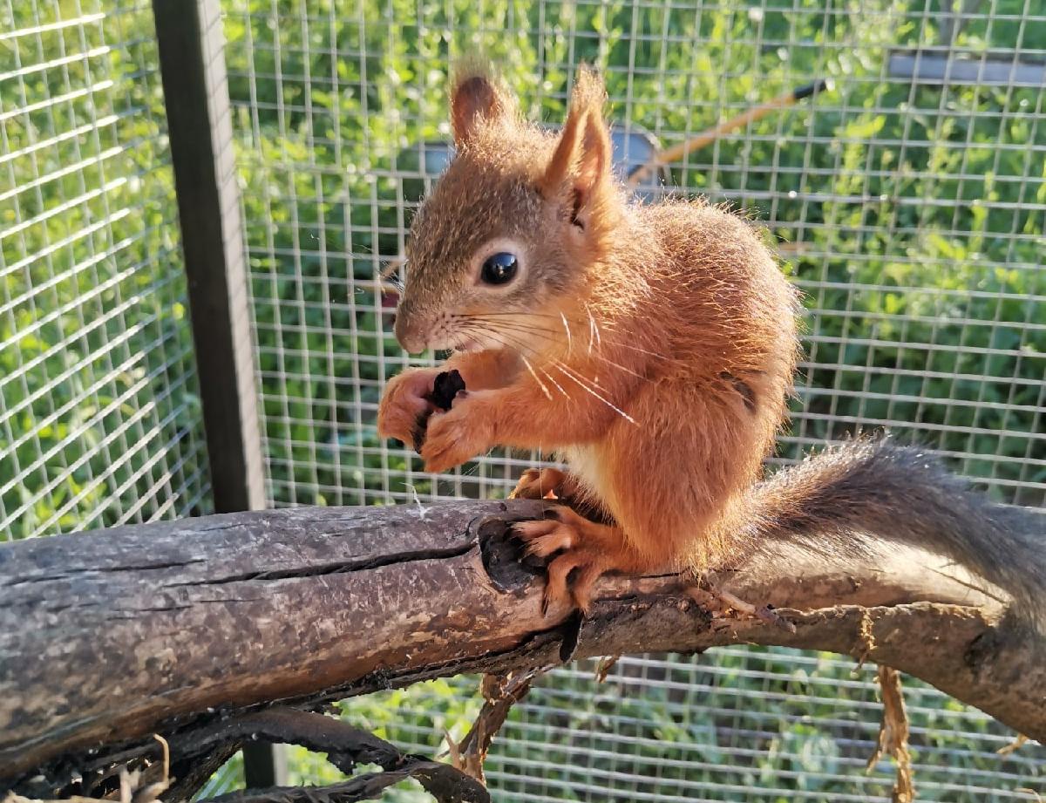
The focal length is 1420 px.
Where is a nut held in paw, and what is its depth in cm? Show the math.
Position in the image: (438, 402)
Edge pixels: (414, 450), (456, 368)
Span in the image = √((456 − 414)² + (450 − 368)²) = 92 px
True span ≈ 1.9 cm
Distance from the camera = focal length × true span ÷ span in the image = 1420 × 1.9 ÷ 92 = 29.3 cm
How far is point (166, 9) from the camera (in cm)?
33.0
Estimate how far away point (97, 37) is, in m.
0.322
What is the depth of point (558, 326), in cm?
27.8
